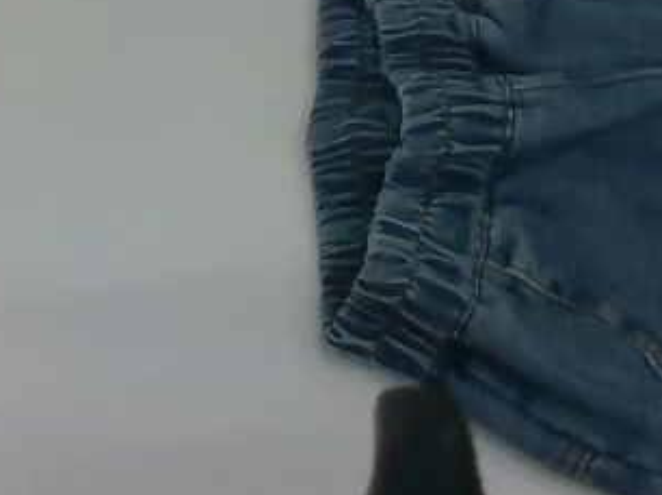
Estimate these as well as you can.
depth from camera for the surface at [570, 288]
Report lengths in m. Roughly 0.490 meters.
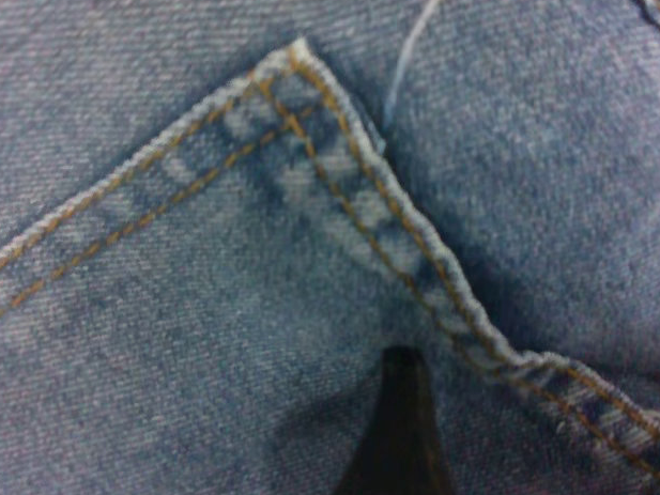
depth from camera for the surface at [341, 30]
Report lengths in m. Roughly 0.116 meters.
